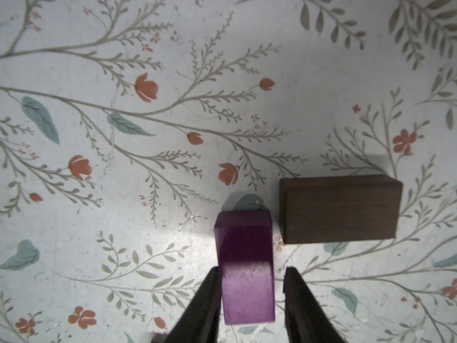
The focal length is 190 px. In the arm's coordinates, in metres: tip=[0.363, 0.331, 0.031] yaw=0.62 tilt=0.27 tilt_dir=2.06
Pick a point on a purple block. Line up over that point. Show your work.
Purple block: pixel (241, 237)
Spot straight below the gripper: (256, 268)
Offset right in the picture ~ -0.008 m
Offset up in the picture ~ 0.017 m
Picture right, in the arm's axes = (cos(yaw), sin(yaw)) = (cos(0.62), sin(0.62)) = (0.814, 0.581)
Picture up, in the arm's axes = (-sin(yaw), cos(yaw)) = (-0.581, 0.814)
Move = offset right * picture right + offset up * picture up = -0.008 * (0.814, 0.581) + 0.017 * (-0.581, 0.814) = (-0.016, 0.009) m
Target = tip + move = (0.363, 0.331) + (-0.016, 0.009) = (0.347, 0.340) m
Distance to move = sqrt((-0.016)**2 + 0.009**2) = 0.018 m
Already lined up (within 0.02 m)? 0.018 < 0.02, so yes
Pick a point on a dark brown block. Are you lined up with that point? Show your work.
Dark brown block: pixel (340, 208)
Spot straight below the gripper: (256, 268)
Offset right in the picture ~ 0.041 m
Offset up in the picture ~ 0.032 m
Picture right, in the arm's axes = (cos(yaw), sin(yaw)) = (cos(0.62), sin(0.62)) = (0.814, 0.581)
Picture up, in the arm's axes = (-sin(yaw), cos(yaw)) = (-0.581, 0.814)
Move = offset right * picture right + offset up * picture up = 0.041 * (0.814, 0.581) + 0.032 * (-0.581, 0.814) = (0.015, 0.050) m
Target = tip + move = (0.363, 0.331) + (0.015, 0.050) = (0.378, 0.381) m
Distance to move = sqrt(0.015**2 + 0.050**2) = 0.052 m
Lined up (within 0.02 m)? 0.052 >= 0.02, so no
